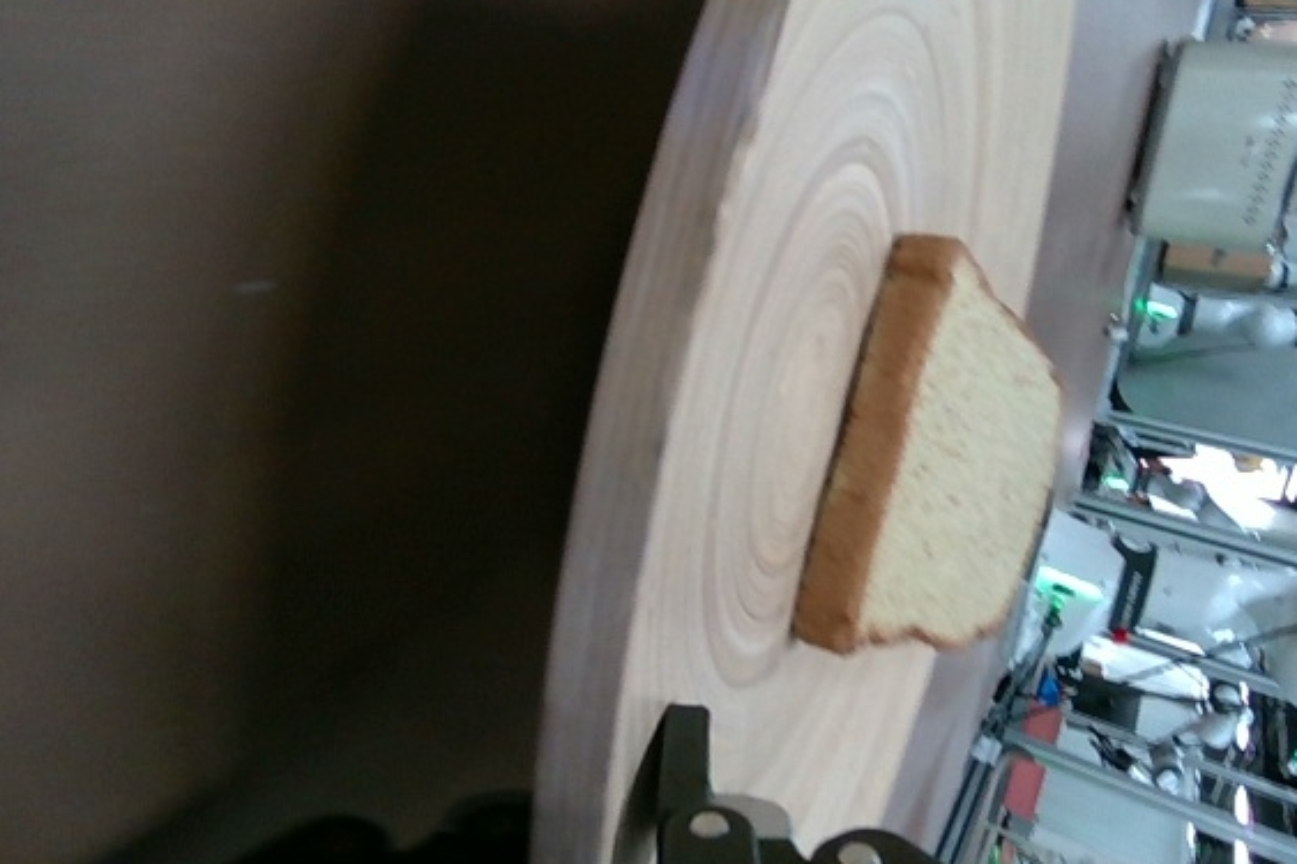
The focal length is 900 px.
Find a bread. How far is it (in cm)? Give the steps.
Pixel: (931, 508)
Edges: (897, 639), (991, 292)
Size in pixels = sqrt((991 - 897)^2 + (639 - 292)^2) = 360 px
Physical size ≈ 9.7 cm
Distance = focal length * physical size / size in pixels = 900 * 9.7 / 360 = 24.2 cm
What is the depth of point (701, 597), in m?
0.173
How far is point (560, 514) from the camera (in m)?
0.166
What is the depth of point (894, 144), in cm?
20.2
